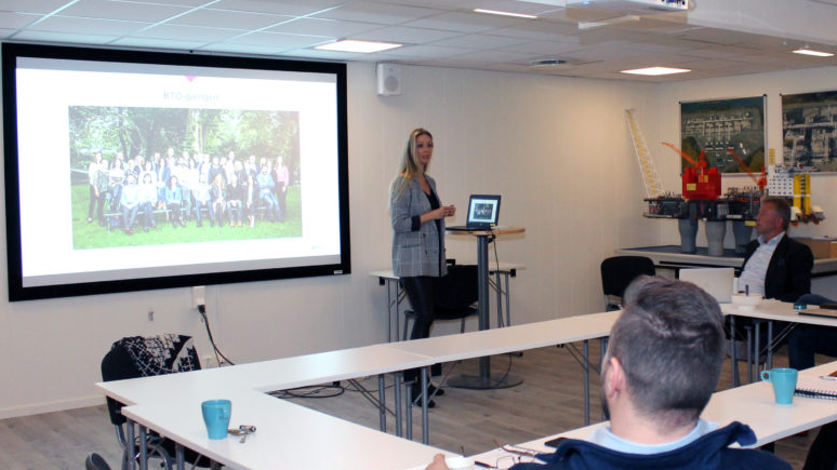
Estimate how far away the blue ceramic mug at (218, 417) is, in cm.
270.3
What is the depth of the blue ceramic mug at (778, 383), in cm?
310.4
